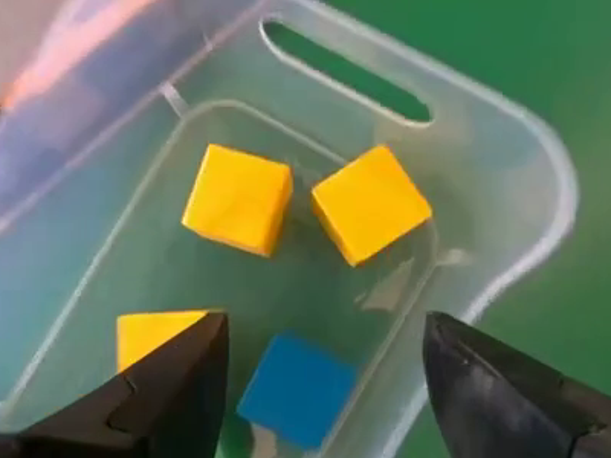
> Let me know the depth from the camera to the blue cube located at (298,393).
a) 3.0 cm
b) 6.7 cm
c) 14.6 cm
c)
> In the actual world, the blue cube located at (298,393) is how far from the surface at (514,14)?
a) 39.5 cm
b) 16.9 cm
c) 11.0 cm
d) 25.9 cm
b)
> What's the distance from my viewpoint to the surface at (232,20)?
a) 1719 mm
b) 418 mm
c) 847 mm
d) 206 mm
d)
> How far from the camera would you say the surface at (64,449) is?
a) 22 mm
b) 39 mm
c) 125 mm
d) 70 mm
b)
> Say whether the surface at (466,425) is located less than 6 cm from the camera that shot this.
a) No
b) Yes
a)
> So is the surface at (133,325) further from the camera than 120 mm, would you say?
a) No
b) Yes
b)
